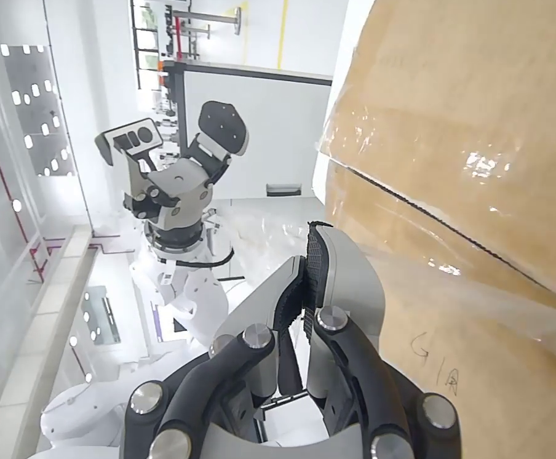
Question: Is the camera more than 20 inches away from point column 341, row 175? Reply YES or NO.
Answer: NO.

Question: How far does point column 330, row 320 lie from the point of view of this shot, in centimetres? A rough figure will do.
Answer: The depth of point column 330, row 320 is 9 centimetres.

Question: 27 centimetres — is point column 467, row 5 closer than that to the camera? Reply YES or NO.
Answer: YES.

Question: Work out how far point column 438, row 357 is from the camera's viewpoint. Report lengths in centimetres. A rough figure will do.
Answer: The distance from the camera to point column 438, row 357 is 17 centimetres.

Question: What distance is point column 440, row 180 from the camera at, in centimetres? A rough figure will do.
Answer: The camera sees point column 440, row 180 at a depth of 15 centimetres.

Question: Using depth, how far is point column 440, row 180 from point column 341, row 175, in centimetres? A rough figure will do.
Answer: From point column 440, row 180 to point column 341, row 175 it is 11 centimetres.

